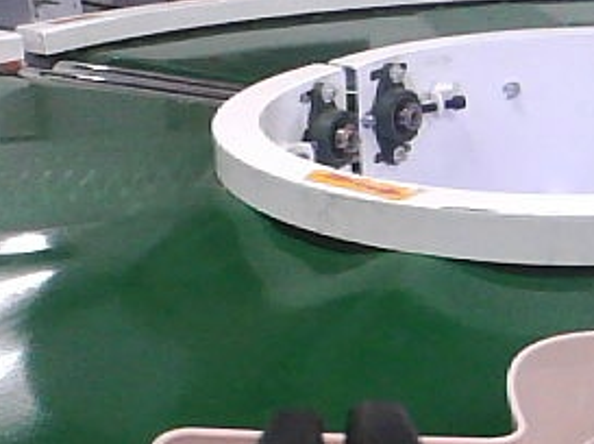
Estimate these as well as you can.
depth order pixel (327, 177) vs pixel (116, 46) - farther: pixel (116, 46)
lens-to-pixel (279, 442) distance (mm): 118
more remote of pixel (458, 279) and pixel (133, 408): pixel (458, 279)
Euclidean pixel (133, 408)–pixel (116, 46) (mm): 1036
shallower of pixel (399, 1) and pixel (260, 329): pixel (260, 329)
